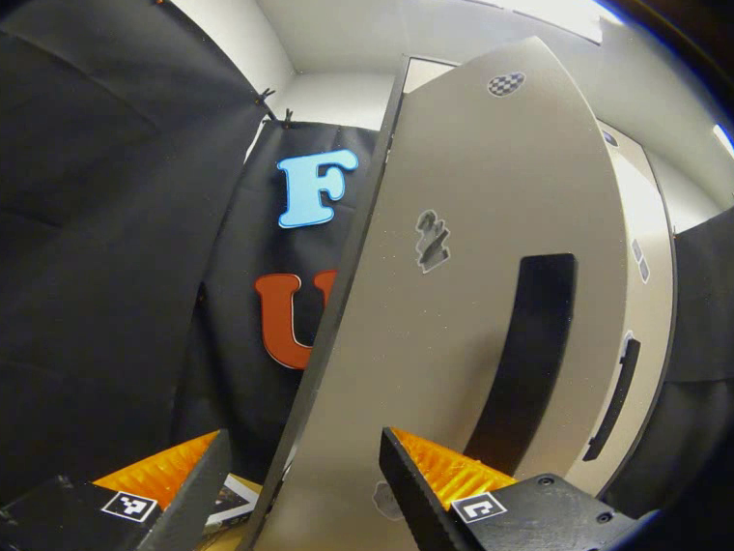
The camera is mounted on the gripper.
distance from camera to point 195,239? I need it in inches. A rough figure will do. 32 inches
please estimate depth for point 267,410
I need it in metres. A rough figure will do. 0.84 metres
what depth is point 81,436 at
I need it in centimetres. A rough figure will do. 41 centimetres
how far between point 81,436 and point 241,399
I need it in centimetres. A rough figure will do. 52 centimetres
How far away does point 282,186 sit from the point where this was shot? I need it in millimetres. 982 millimetres
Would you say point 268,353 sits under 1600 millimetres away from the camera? yes
